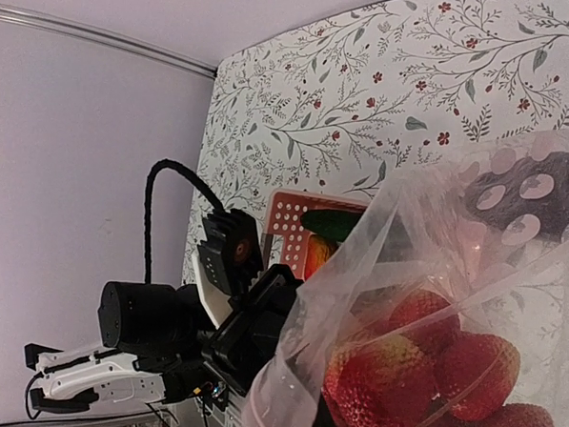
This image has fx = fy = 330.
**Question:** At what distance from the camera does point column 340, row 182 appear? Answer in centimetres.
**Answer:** The camera is 46.2 cm from point column 340, row 182.

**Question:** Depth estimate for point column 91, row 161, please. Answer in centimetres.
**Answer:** Somewhere near 67.6 cm.

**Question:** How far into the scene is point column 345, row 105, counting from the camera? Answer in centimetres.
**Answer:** Around 46.7 cm.

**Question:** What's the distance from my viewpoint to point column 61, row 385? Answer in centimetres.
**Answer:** Somewhere near 30.5 cm.

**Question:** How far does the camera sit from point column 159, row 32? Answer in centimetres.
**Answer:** Looks like 64.9 cm.

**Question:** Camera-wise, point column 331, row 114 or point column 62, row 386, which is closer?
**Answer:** Point column 62, row 386, I think.

